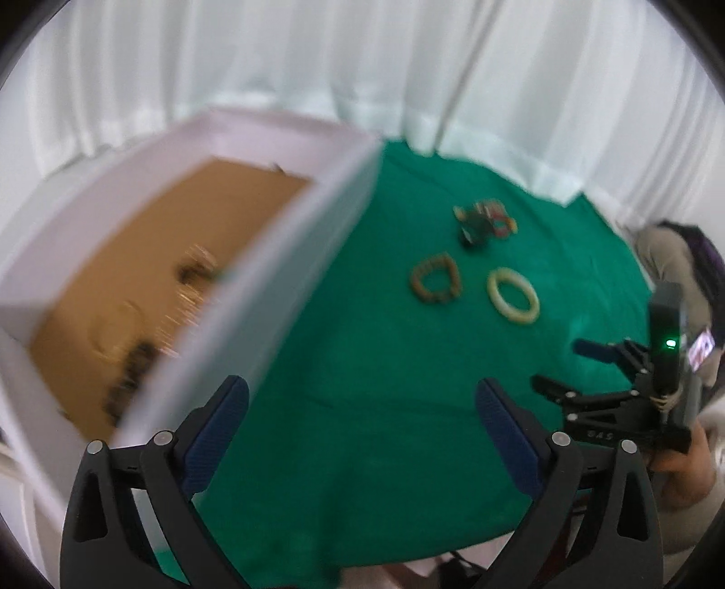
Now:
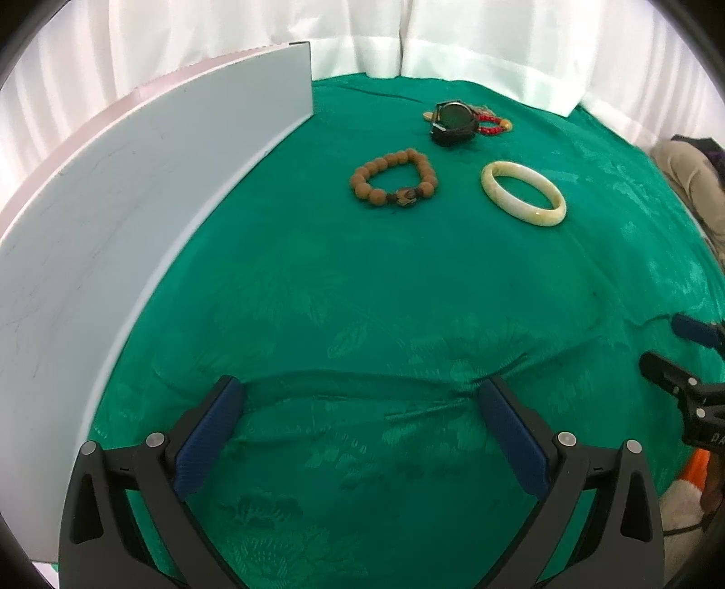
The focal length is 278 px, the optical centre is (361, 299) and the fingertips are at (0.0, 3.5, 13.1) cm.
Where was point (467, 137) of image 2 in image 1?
[483, 243]
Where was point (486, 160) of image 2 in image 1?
[493, 264]
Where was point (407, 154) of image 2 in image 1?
[444, 259]
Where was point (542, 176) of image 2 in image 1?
[528, 283]
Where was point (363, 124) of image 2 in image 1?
[412, 217]
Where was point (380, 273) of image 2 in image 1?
[428, 349]
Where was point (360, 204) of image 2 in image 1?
[416, 299]
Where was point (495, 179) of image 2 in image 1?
[496, 284]
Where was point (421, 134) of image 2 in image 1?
[452, 233]
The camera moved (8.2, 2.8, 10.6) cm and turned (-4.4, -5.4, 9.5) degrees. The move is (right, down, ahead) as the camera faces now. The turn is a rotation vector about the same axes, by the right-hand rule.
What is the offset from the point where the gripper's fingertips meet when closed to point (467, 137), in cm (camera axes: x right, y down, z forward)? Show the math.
Same point in image 1: (483, 243)
Lens distortion: too large to triangulate
Estimated depth: about 23.1 cm
Right of the camera: about 10.7 cm
Down from the camera: about -16.3 cm
Offset = (right, down, depth) - fingertips = (10.7, -16.3, 23.1) - (0.0, 3.5, 13.1) = (10.7, -19.8, 10.0) cm
If I closed now, would that point be between the fingertips? no
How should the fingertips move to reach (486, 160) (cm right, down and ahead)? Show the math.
Same point in image 1: (493, 264)
Lens distortion: too large to triangulate
Estimated depth: about 22.2 cm
Right of the camera: about 11.9 cm
Down from the camera: about -13.3 cm
Offset = (right, down, depth) - fingertips = (11.9, -13.3, 22.2) - (0.0, 3.5, 13.1) = (11.9, -16.8, 9.1) cm
If I closed now, would that point be between the fingertips? no
